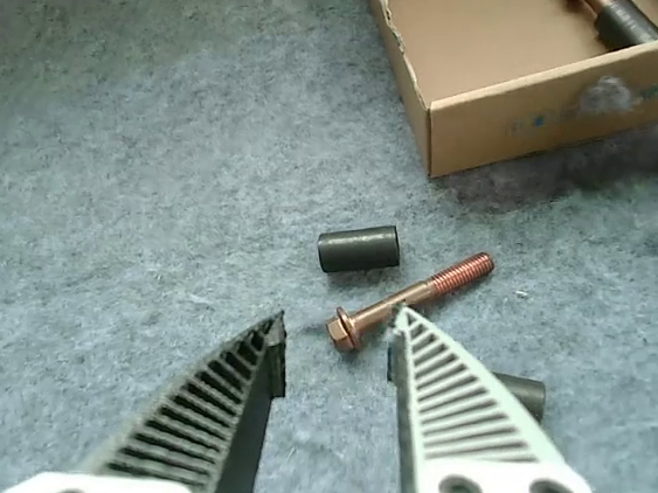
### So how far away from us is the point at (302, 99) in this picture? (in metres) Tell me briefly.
Seen from the camera, the point at (302, 99) lies at a depth of 0.289 m.

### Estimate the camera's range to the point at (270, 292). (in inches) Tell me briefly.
The z-distance from the camera to the point at (270, 292) is 9.6 in.

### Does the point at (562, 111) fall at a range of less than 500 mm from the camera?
yes

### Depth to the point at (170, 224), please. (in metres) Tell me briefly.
From where the picture was taken, the point at (170, 224) is about 0.270 m away.

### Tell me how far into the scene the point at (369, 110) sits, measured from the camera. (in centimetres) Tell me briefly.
From where the picture was taken, the point at (369, 110) is about 27.6 cm away.

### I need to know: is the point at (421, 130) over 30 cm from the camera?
no

